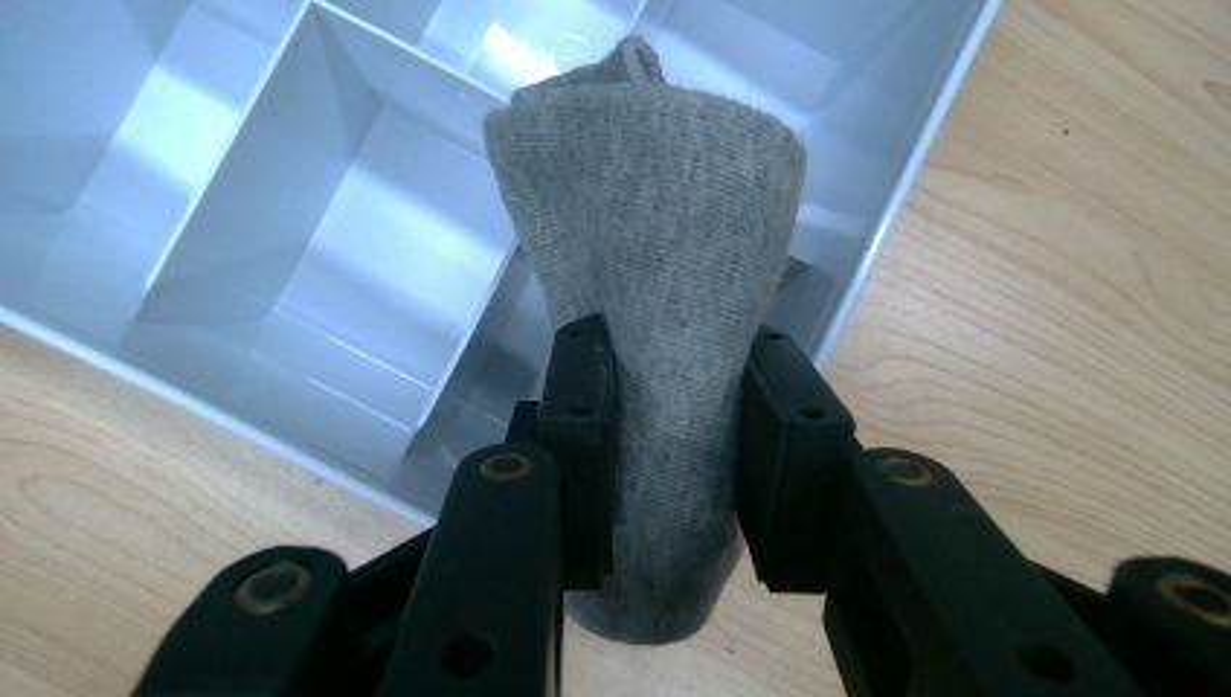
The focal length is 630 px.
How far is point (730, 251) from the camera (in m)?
0.083
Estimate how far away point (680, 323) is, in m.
0.085
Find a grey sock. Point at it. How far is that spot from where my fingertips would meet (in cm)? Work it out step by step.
Where the fingertips would meet: at (664, 385), depth ≈ 11.2 cm
Grey sock: at (651, 172), depth ≈ 8.0 cm
Forward = object depth - fingertip depth = 8.0 - 11.2 = -3.2 cm
Right of the fingertips ≈ -0.4 cm
Down from the fingertips ≈ -2.9 cm
Distance = √(forward² + right² + down²) = √((-3.2)² + (-0.4)² + (-2.9)²) = 4.3 cm
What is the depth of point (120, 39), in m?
0.165
